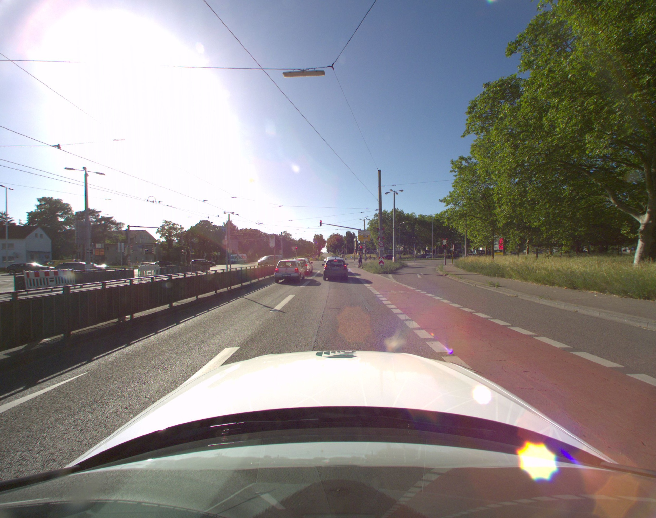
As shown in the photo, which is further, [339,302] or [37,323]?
[339,302]

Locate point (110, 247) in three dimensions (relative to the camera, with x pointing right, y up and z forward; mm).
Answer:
(-68091, 2906, 75276)

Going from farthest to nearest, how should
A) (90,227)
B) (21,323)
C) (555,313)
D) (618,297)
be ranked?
(90,227) > (618,297) > (555,313) > (21,323)

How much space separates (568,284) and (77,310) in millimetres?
15240

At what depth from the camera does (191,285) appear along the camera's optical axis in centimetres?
859

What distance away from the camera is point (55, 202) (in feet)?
222

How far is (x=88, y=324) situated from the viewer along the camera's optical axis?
16.3ft

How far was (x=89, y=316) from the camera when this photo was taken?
500 centimetres

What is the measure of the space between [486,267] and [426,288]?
345 inches

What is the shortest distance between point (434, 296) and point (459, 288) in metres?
3.18

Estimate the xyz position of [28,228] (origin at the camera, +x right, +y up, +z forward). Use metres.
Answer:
(-68.12, 6.39, 54.94)

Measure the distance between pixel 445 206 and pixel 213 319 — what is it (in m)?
32.1

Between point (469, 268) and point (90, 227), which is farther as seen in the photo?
point (90, 227)

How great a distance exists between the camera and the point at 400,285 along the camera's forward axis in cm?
1331

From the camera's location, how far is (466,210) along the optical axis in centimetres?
3037

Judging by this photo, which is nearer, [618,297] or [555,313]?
[555,313]

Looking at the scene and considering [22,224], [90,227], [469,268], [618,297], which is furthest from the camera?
[22,224]

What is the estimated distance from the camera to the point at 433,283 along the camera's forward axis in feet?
45.8

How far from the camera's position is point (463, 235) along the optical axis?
31.5m

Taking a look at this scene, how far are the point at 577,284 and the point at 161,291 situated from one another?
14653mm

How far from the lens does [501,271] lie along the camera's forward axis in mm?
15422

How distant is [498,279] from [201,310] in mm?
15139

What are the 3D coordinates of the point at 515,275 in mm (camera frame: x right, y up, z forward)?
(10247, -982, 13743)
